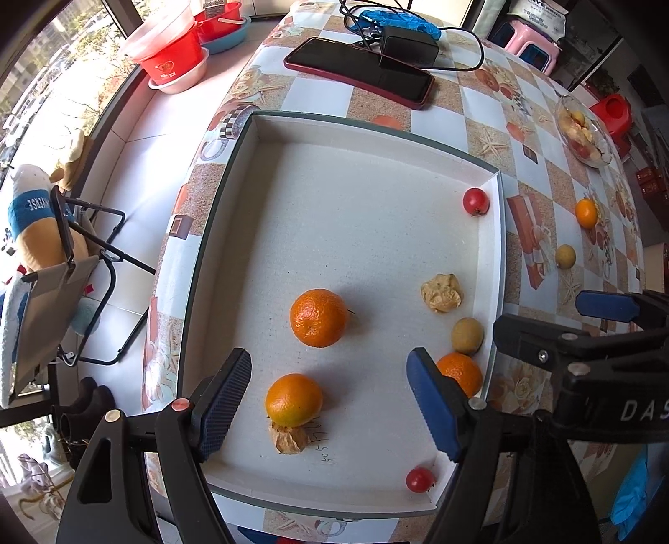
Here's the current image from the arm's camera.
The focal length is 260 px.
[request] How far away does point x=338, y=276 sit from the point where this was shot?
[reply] 7.2 in
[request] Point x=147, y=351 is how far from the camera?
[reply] 6.9 in
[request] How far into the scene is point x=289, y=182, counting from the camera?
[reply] 7.5 in
